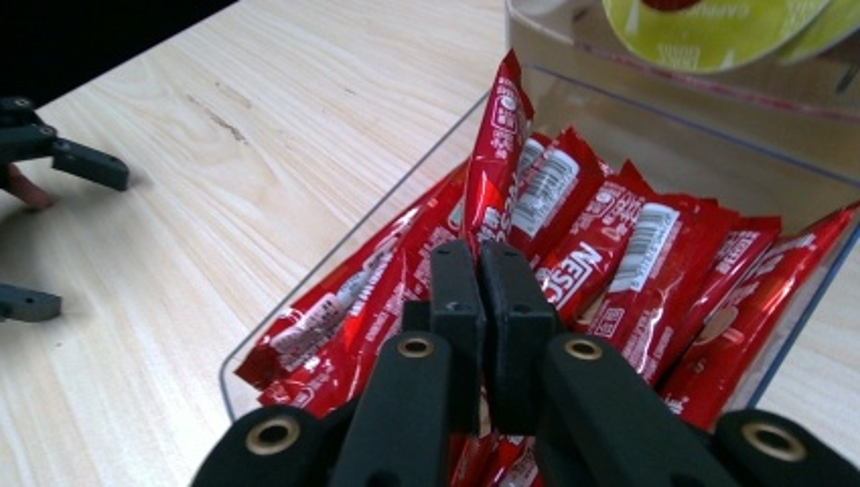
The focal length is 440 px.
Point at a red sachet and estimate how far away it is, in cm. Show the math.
Location: (700, 384)
Opposite edges: (736, 288), (780, 318)
Span in pixels = sqrt((780 - 736)**2 + (318 - 288)**2) = 53 px
Actual span ~ 1.4 cm
Depth = focal length * actual span / span in pixels = 440 * 1.4 / 53 = 11.6 cm
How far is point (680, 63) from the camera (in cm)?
12.1
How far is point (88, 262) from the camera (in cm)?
26.5
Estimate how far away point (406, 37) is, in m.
0.358
